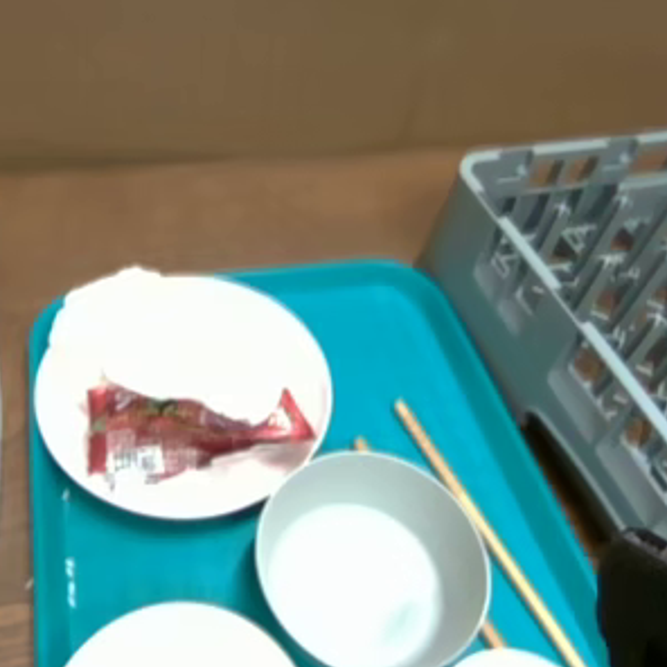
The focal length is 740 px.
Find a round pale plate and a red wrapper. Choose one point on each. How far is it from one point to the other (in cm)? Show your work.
Round pale plate: pixel (212, 321), depth: about 50.1 cm
Red wrapper: pixel (156, 438), depth: about 43.7 cm
Gap across the image: about 7.4 cm
Depth gap = 50.1 - 43.7 = 6.4 cm
Straight-line distance = sqrt(gap across the image^2 + depth gap^2) = sqrt(7.4^2 + 6.4^2) = 9.8 cm
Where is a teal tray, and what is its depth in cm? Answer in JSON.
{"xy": [122, 562], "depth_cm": 40.6}
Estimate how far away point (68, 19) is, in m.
0.55
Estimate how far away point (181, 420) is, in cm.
42.3
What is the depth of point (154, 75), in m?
0.60
